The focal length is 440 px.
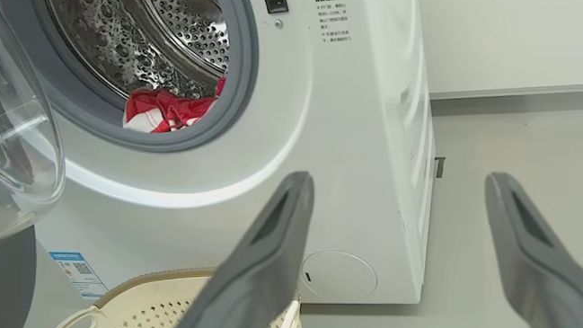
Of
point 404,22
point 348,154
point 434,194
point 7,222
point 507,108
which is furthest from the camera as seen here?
point 507,108

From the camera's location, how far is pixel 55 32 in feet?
2.026

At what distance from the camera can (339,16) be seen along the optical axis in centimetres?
41.6

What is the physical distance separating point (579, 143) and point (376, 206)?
24.78 inches

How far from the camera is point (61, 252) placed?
754 millimetres

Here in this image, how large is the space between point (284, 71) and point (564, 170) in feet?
2.124

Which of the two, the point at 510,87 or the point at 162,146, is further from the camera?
the point at 510,87

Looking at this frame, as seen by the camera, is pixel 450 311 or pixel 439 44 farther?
pixel 439 44

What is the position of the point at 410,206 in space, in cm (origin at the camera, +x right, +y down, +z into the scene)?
(15.7, 5.4, 56.3)

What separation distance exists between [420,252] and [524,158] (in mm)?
423

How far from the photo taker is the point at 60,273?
3.127ft

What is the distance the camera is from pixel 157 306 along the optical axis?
2.147 feet

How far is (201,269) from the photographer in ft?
2.050

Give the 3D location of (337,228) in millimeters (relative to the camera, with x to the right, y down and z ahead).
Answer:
(58, 81, 561)

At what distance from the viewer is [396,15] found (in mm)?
529

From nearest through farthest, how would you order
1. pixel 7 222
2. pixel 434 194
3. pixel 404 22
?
1. pixel 7 222
2. pixel 404 22
3. pixel 434 194

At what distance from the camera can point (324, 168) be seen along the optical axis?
0.516 meters

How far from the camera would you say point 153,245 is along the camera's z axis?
68.0 centimetres

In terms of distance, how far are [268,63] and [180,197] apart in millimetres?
238

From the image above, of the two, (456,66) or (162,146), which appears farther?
(456,66)

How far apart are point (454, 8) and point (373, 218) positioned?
60.1 cm

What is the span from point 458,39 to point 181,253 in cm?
71.8

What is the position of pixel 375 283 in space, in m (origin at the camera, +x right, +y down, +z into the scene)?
(0.116, 0.165, 0.598)
